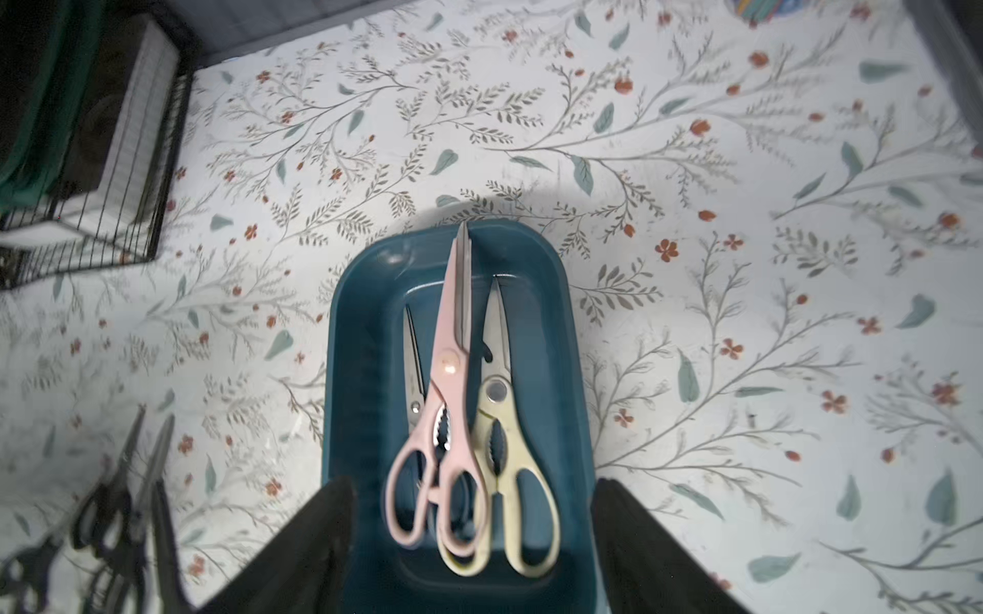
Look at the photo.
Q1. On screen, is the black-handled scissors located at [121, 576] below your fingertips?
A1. yes

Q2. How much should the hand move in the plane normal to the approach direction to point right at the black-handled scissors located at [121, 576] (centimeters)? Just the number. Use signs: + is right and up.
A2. (-31.7, -25.4)

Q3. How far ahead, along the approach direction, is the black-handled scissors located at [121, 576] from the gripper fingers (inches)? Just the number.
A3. 4.2

